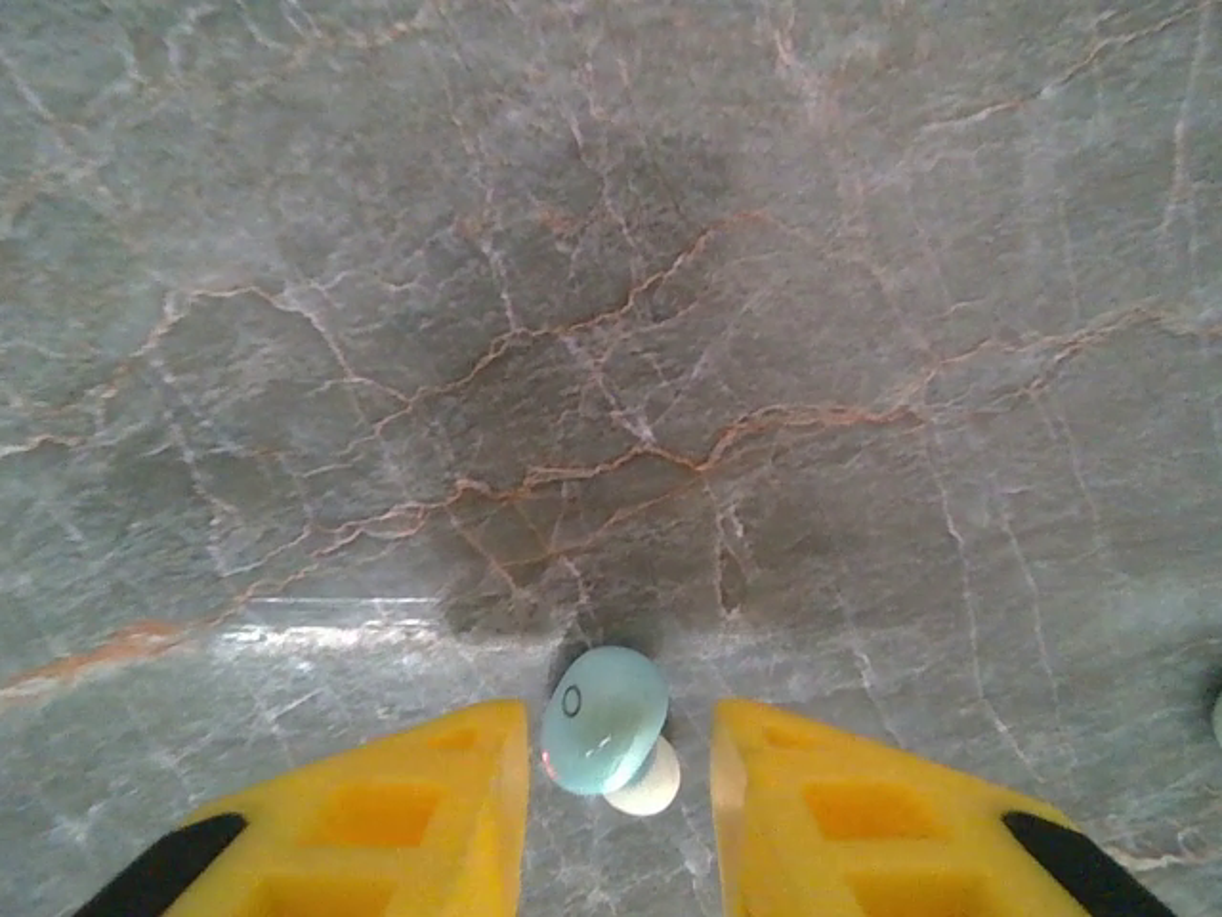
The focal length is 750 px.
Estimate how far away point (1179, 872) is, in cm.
12.4
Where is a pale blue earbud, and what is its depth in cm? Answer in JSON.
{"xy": [608, 721], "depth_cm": 10.1}
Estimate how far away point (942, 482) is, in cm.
10.5
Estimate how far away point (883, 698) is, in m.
0.114
